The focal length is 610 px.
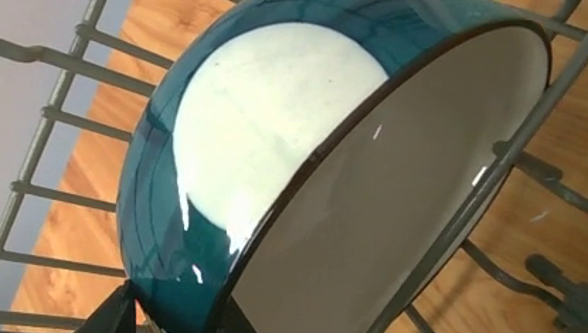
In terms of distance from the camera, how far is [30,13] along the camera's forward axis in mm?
561

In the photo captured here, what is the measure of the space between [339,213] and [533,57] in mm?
65

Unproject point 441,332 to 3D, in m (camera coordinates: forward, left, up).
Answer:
(0.254, -0.059, -0.067)

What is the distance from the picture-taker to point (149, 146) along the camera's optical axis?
0.129 m

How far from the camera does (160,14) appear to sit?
0.505 meters

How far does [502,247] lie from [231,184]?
0.536ft

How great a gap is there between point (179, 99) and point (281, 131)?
1.02 inches

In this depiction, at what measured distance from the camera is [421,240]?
7.77 inches

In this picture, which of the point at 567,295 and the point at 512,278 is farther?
the point at 512,278

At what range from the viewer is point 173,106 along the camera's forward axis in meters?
0.127

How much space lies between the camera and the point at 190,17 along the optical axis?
0.467 m

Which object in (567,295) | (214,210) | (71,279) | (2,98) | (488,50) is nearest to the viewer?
(214,210)

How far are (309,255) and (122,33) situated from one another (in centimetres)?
42.5

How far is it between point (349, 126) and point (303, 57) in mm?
17

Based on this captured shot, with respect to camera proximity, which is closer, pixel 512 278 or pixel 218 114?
pixel 218 114

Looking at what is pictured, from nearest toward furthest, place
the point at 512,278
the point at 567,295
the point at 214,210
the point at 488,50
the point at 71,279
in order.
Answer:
1. the point at 214,210
2. the point at 488,50
3. the point at 567,295
4. the point at 512,278
5. the point at 71,279

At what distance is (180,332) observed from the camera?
121mm

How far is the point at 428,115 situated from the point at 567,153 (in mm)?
86

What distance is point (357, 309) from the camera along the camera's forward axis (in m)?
0.196

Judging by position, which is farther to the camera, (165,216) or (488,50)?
(488,50)

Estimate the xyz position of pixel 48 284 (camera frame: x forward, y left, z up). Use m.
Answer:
(0.534, 0.228, -0.109)

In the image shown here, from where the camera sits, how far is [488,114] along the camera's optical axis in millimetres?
181

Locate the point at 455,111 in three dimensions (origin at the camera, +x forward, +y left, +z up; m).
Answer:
(0.180, -0.044, 0.015)
